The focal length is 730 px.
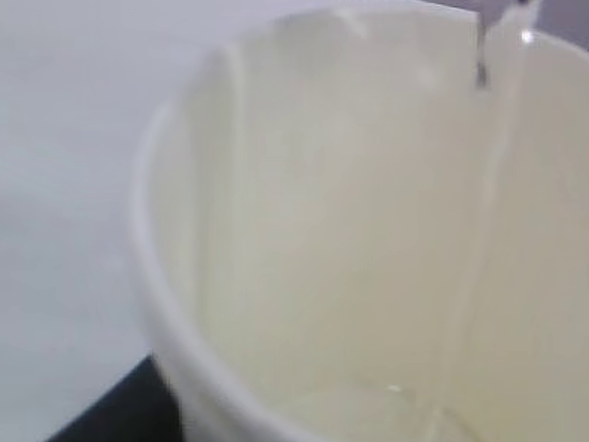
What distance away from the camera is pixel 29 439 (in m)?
0.211

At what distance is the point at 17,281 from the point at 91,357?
0.138 ft

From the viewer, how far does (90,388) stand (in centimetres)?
22.5

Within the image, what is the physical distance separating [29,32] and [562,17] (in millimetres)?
1838

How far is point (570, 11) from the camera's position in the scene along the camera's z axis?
6.336 feet

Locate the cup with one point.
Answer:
(421, 306)

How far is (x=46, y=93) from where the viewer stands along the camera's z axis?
0.348 meters

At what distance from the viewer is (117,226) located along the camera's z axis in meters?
0.282

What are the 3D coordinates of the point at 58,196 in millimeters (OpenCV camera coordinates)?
(-90, -10, 291)

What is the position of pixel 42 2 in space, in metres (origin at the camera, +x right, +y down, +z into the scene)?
(-0.139, -0.121, 0.419)

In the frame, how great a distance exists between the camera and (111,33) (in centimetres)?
40.3

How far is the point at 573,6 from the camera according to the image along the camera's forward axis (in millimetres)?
1920

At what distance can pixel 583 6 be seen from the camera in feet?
6.292
